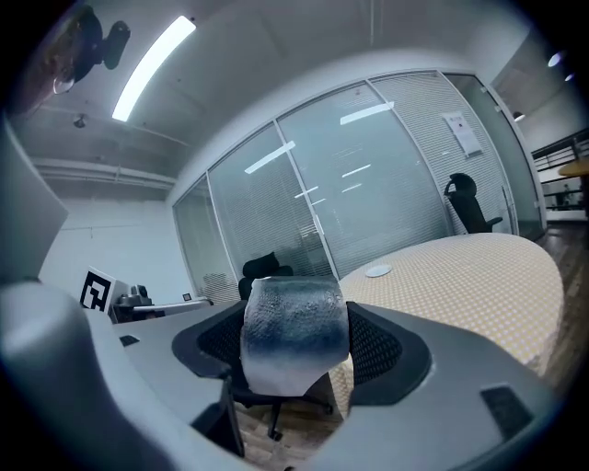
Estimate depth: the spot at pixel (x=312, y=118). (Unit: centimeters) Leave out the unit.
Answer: 111.6
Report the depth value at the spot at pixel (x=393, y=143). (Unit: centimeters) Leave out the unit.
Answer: 91.0
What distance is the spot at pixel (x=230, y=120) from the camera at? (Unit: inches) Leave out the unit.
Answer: 55.5
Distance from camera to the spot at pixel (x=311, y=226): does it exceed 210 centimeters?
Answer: Nope
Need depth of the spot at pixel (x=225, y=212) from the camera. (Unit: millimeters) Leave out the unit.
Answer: 1507
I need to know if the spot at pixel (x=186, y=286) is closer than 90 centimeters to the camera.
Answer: Nope
